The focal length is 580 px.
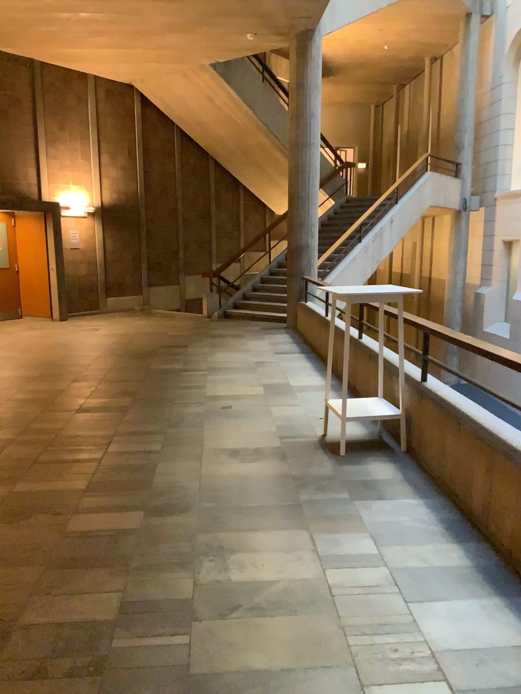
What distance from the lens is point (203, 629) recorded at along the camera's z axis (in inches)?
89.7

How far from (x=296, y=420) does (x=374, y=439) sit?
29.1 inches

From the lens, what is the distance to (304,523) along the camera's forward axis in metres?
3.14

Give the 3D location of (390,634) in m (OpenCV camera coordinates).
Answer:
(0.51, 1.15, 2.25)

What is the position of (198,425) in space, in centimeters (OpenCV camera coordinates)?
(-50, 70, 472)

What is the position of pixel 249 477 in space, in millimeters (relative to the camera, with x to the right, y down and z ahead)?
(-63, 892, 3740)

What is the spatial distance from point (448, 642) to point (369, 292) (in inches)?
92.2

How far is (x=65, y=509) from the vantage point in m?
3.28

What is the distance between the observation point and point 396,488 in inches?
141

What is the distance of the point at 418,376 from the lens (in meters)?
4.16

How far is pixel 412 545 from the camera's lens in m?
2.92

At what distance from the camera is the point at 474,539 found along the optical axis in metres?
2.99

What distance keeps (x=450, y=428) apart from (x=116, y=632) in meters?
2.20

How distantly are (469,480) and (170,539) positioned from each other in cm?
166

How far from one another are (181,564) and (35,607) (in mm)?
659

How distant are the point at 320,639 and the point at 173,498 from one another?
4.71ft

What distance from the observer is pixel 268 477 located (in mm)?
3744

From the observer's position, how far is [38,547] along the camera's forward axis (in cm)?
288
